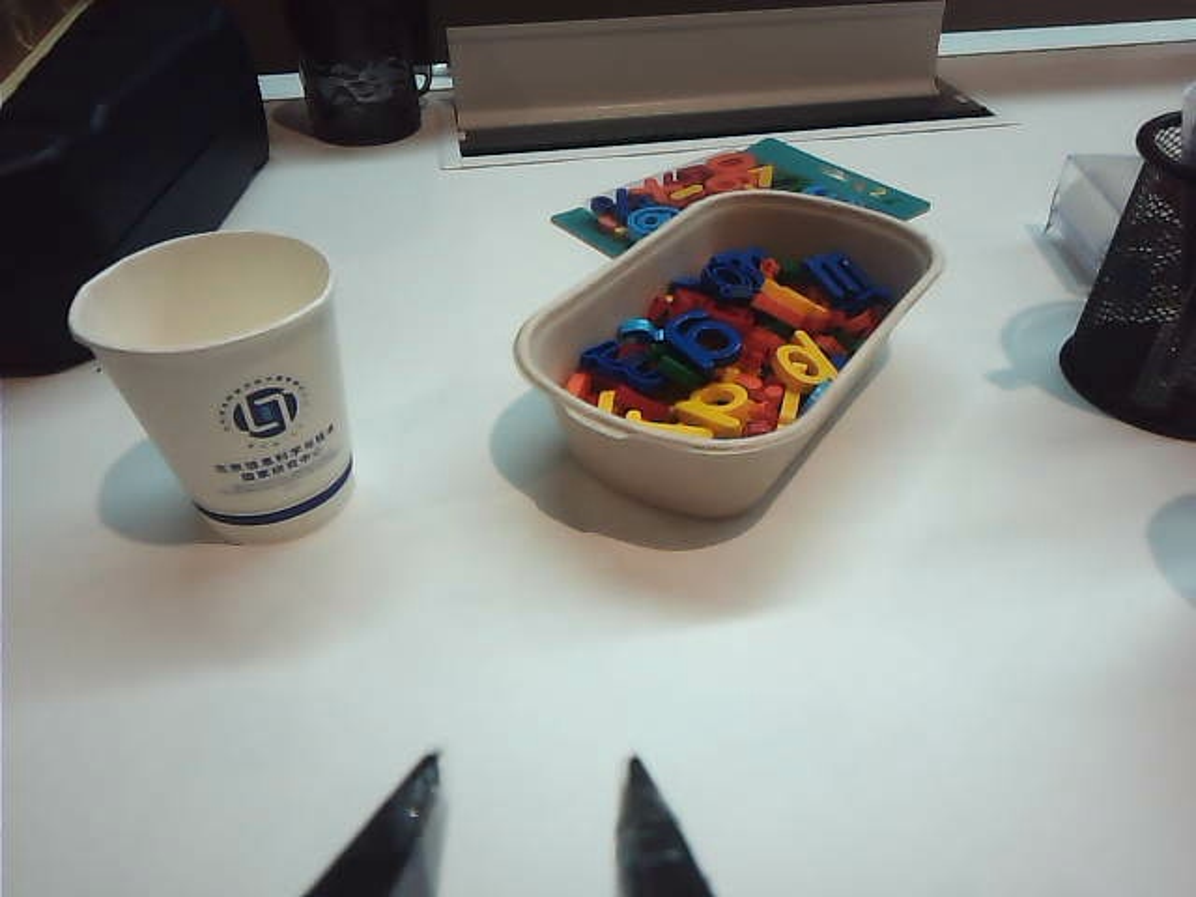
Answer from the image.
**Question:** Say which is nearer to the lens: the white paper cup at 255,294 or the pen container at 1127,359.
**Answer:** the white paper cup

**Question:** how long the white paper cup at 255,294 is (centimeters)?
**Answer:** 10.2 cm

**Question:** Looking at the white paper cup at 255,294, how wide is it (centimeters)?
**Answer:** 6.7 cm

